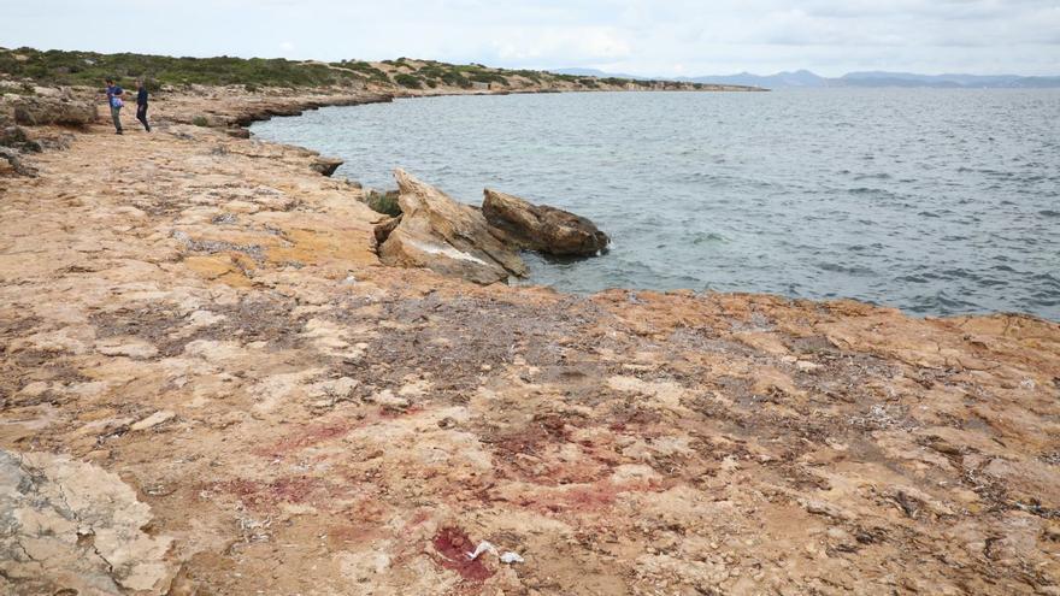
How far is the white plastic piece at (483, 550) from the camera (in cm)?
473.4
